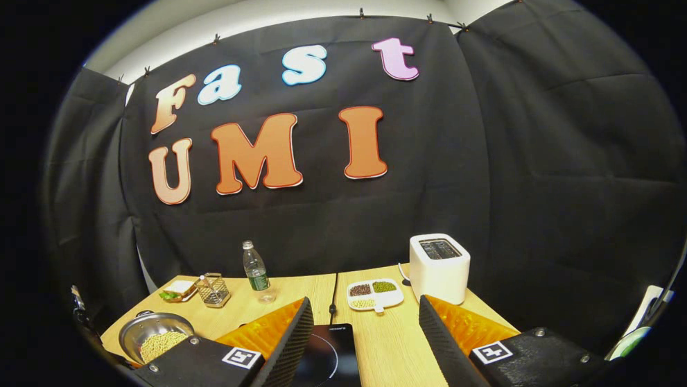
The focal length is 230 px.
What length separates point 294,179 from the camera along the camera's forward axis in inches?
33.00

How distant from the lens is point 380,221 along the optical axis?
2.820ft

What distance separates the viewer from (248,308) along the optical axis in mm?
577

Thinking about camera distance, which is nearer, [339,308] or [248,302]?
[339,308]

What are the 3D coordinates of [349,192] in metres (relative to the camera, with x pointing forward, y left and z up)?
(0.852, -0.024, 0.005)

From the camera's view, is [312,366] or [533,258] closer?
[312,366]

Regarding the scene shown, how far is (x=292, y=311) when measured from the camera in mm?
123

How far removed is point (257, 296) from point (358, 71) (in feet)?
3.368

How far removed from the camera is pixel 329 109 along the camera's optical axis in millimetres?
825

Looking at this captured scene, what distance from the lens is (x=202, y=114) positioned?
781 millimetres

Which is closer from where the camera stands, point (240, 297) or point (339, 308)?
point (339, 308)

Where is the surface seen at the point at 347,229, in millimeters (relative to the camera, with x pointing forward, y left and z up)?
(862, -16, -158)

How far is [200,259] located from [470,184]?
125.3cm

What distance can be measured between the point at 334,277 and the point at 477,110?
3.247 feet

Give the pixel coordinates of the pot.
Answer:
(155,338)

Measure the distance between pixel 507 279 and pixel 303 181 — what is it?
0.956 meters

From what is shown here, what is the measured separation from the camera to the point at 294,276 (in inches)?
34.66

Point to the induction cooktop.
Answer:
(325, 382)

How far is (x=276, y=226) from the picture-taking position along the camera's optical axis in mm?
860
